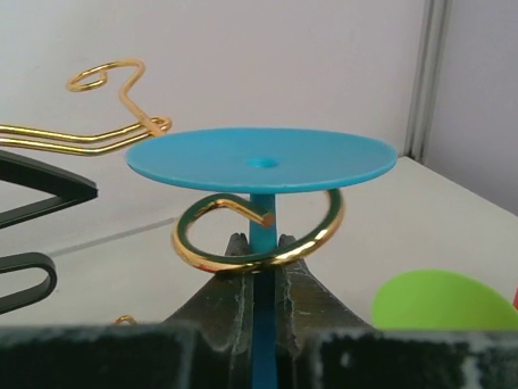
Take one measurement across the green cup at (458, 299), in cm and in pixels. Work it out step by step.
Real size: about 7.5 cm
Edges: (374, 299), (506, 299)
Size in pixels = 506 - 374 = 132 px
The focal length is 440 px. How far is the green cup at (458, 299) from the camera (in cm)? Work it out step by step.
Distance = focal length * real size / size in pixels = 440 * 7.5 / 132 = 25.0 cm
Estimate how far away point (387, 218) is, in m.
0.63
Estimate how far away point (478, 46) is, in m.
0.67
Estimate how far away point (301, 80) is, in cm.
65.6
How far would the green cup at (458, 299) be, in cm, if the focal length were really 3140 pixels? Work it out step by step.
Distance = focal length * real size / size in pixels = 3140 * 7.5 / 132 = 178.4 cm
